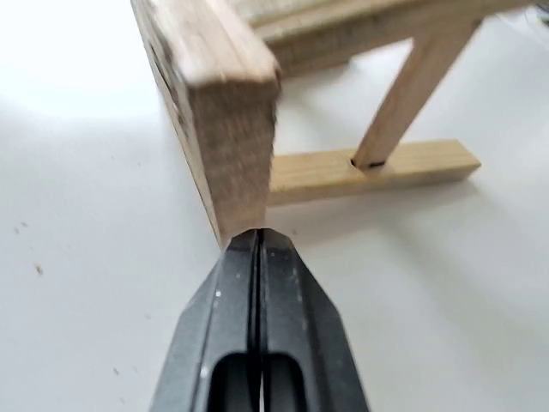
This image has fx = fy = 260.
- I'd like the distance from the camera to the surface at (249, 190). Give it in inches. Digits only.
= 3.4
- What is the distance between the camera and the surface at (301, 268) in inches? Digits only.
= 2.8
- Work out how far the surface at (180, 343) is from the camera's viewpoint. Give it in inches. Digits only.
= 2.4
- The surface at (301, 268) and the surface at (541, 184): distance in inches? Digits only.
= 12.2
